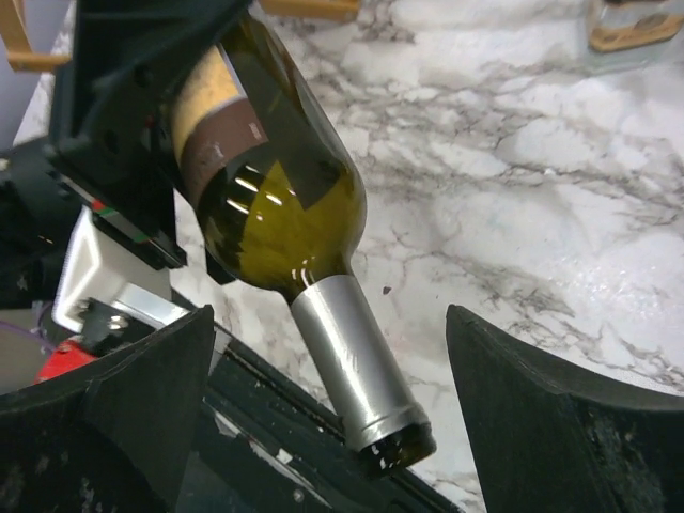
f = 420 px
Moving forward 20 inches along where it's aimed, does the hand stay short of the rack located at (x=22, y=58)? No
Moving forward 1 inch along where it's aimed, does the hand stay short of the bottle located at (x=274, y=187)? Yes
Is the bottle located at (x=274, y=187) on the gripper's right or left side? left
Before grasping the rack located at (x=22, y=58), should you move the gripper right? No
